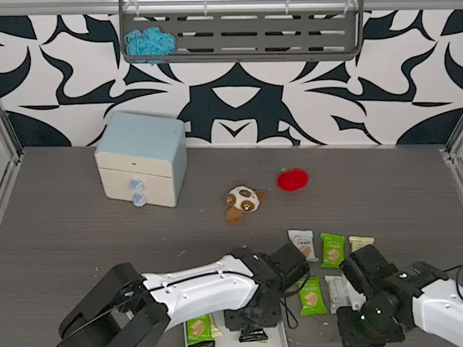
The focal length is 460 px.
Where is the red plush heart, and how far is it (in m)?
(295, 180), 1.137 m
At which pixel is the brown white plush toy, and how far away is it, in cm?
(242, 198), 108.2 cm
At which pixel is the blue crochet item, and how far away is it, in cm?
(152, 43), 92.1 cm
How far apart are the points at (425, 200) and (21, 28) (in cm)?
101.1
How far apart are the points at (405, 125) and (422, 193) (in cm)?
19.1
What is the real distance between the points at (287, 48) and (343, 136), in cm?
31.8
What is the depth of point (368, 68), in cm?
108.9
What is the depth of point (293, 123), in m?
1.22
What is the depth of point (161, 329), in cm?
50.4
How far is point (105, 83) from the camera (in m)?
1.11
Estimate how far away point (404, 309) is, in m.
0.61
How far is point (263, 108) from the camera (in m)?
1.16
